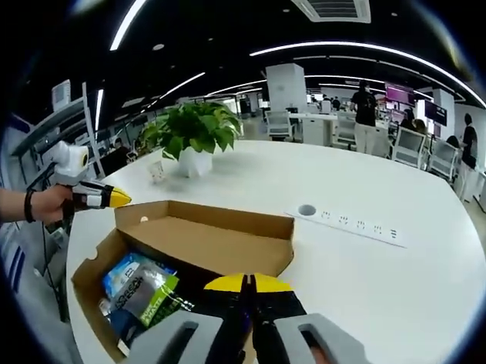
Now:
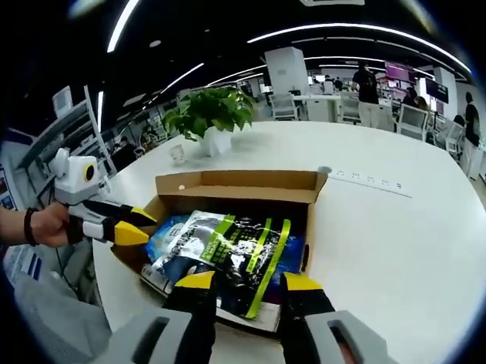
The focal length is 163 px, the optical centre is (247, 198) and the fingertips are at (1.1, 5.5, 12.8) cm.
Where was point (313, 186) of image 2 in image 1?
[289, 235]
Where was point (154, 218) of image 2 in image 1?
[107, 256]
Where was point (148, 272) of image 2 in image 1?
[105, 307]
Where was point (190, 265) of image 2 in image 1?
[130, 323]
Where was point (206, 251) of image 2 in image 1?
[146, 312]
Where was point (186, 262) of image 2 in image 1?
[129, 318]
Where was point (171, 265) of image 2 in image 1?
[116, 316]
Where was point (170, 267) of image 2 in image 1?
[116, 318]
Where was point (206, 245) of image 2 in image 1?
[147, 303]
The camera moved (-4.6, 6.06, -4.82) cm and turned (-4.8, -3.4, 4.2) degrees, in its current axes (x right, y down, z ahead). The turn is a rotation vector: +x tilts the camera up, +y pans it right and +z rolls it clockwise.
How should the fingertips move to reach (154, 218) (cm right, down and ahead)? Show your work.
In image 1: (107, 256)
Lens distortion: too large to triangulate
Depth by eye ≈ 28.9 cm
Right of the camera ≈ -18.8 cm
Down from the camera ≈ 4.0 cm
From the fingertips = (right, down, depth) - fingertips = (-18.8, 4.0, 28.9) - (1.1, 5.5, 12.8) = (-19.9, -1.5, 16.1) cm
If I closed now, would that point be between the fingertips? no
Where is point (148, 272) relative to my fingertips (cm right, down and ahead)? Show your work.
In image 1: (105, 307)
Lens distortion: too large to triangulate
Depth by eye ≈ 21.7 cm
Right of the camera ≈ -16.7 cm
Down from the camera ≈ 12.5 cm
From the fingertips = (right, down, depth) - fingertips = (-16.7, 12.5, 21.7) - (1.1, 5.5, 12.8) = (-17.8, 7.0, 8.9) cm
If I closed now, would that point be between the fingertips? no
